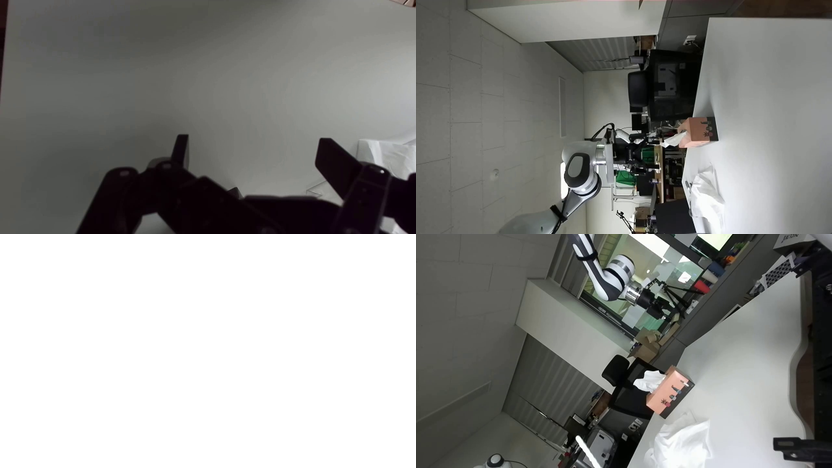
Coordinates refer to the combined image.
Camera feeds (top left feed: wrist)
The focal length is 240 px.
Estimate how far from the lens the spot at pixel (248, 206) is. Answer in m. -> Approximately 0.080 metres
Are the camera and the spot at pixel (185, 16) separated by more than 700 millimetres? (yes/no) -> No
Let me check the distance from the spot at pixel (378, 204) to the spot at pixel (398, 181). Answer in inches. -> Approximately 1.7 inches
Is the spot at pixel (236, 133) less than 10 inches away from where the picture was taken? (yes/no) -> No
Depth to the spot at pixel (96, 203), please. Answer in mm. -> Approximately 89 millimetres
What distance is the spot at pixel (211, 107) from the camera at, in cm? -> Approximately 45.2 centimetres
